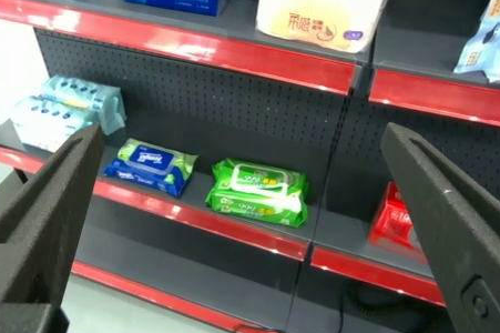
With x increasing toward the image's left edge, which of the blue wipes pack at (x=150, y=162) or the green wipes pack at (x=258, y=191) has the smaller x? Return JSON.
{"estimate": "the green wipes pack"}
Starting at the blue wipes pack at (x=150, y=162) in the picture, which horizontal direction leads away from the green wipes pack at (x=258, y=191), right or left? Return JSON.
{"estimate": "left"}
